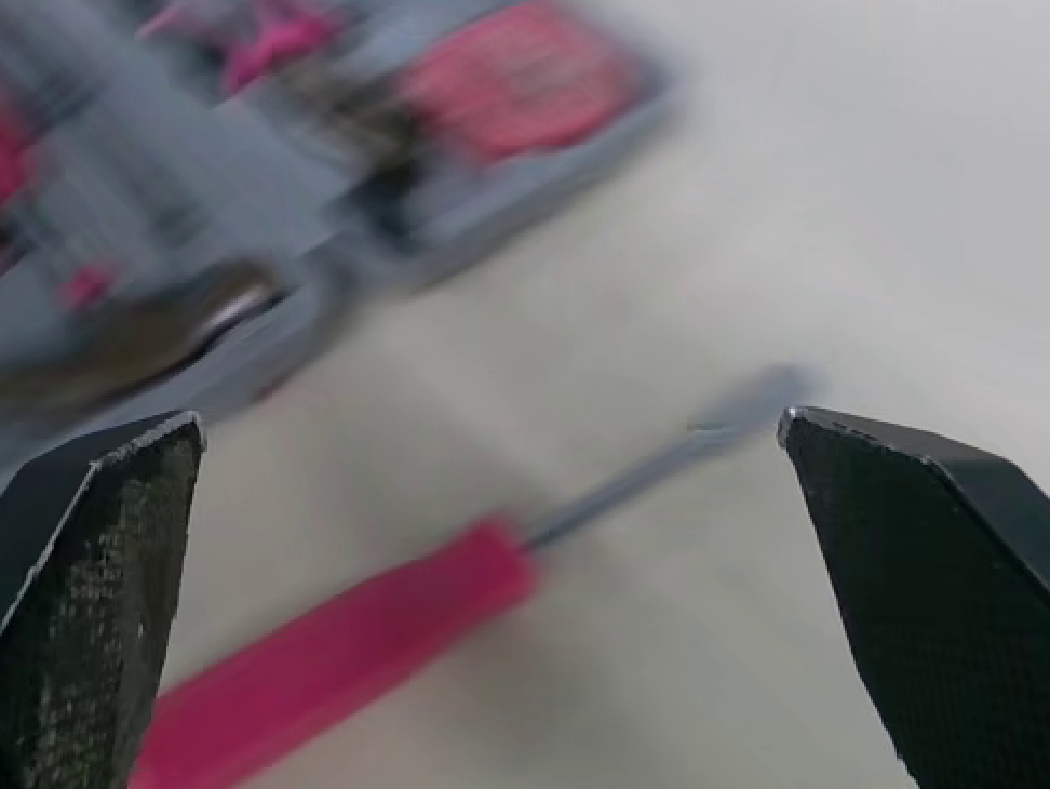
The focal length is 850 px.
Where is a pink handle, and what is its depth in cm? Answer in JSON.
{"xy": [268, 699], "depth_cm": 15.5}
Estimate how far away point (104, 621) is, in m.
0.07
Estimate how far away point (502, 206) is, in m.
0.23
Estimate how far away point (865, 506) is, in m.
0.08
